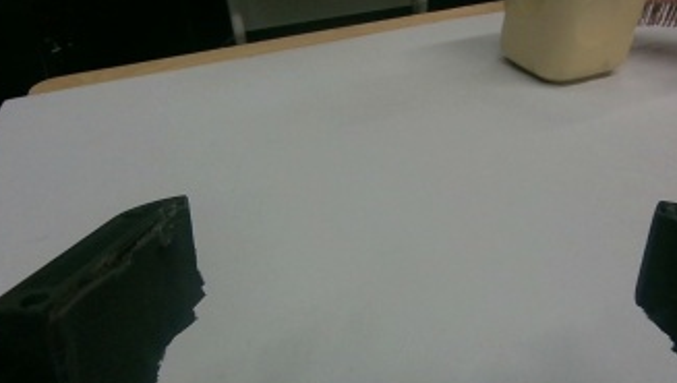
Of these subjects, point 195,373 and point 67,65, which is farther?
point 67,65

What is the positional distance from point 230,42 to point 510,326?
171.9cm

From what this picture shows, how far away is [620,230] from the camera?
0.210 m

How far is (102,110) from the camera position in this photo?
1.170 feet

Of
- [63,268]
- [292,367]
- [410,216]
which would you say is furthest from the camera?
[410,216]

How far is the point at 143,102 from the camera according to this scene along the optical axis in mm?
366

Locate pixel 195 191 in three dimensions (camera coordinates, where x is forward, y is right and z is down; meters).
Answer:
(0.264, -0.081, 0.000)

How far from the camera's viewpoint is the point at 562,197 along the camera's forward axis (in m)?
0.234

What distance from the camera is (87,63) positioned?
1619 millimetres

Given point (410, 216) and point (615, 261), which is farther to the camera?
point (410, 216)

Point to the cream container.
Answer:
(572, 7)

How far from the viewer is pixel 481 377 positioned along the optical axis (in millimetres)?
158

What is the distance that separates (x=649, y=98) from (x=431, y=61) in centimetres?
17.5

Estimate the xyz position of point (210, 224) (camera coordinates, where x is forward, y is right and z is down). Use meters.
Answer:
(0.239, -0.066, 0.017)

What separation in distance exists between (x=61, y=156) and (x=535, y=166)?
300mm

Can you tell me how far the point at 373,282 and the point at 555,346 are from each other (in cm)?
7.8

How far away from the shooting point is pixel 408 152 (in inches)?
11.06

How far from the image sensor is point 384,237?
0.725 ft
